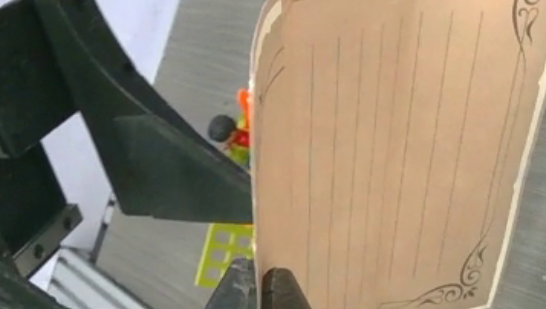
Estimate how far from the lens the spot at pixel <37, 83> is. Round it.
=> 10 inches
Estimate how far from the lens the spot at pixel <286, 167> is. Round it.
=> 6 inches
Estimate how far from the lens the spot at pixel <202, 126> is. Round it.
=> 27 inches
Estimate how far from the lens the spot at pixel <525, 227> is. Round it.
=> 17 inches
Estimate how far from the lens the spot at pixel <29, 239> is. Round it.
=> 10 inches
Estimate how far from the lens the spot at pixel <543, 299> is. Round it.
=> 16 inches
